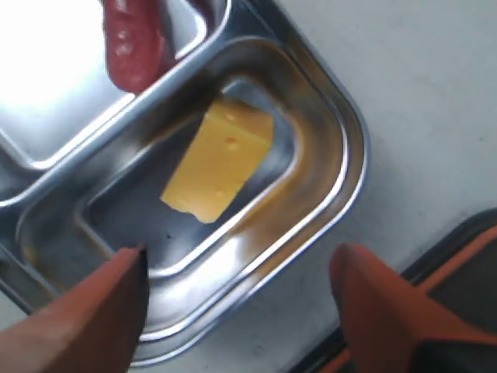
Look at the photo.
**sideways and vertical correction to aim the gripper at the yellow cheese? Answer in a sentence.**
The alignment correction needed for the yellow cheese in the gripper's own frame is 6mm left and 24mm up.

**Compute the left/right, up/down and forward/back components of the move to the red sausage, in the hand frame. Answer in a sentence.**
The TCP reaches the red sausage after a tool-frame translation of 49mm left, 61mm up and 88mm forward.

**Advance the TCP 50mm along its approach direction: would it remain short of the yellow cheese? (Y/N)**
Y

